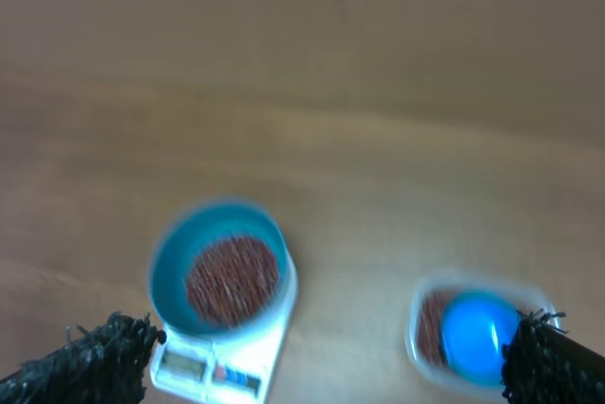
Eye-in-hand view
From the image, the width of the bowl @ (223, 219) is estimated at 0.16 meters.
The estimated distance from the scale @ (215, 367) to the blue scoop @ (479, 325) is 0.33 meters.
